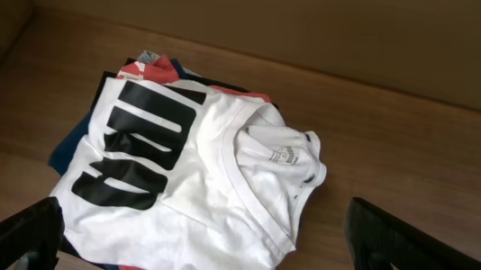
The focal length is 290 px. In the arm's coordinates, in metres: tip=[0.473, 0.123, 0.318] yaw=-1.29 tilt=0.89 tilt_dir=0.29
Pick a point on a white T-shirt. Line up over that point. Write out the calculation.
White T-shirt: at (190, 180)
Going straight down, the gripper lands at: (207, 233)
Error right in the image ~ -0.017 m
Error up in the image ~ 0.046 m
Image right, in the arm's axes = (cos(yaw), sin(yaw)) = (cos(-1.29), sin(-1.29)) = (0.277, -0.961)
Image up, in the arm's axes = (-sin(yaw), cos(yaw)) = (0.961, 0.277)
Move = error right * image right + error up * image up = -0.017 * (0.277, -0.961) + 0.046 * (0.961, 0.277) = (0.039, 0.029) m
Target = tip + move = (0.473, 0.123) + (0.039, 0.029) = (0.512, 0.152) m
Length of the move = sqrt(0.039**2 + 0.029**2) = 0.049 m
Lined up before the move (within 0.02 m)? 0.049 >= 0.02, so no
